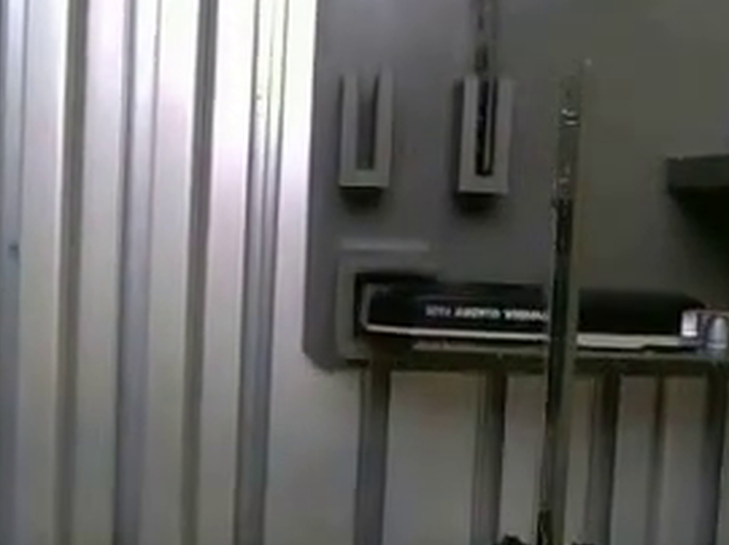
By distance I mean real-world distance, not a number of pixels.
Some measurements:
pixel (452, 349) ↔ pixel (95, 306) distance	5 inches
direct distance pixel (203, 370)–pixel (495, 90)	5 inches
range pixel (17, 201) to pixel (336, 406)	5 inches
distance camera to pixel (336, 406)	14 inches
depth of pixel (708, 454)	14 inches
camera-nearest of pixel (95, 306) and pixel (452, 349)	pixel (452, 349)
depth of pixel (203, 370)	14 inches
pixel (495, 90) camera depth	13 inches
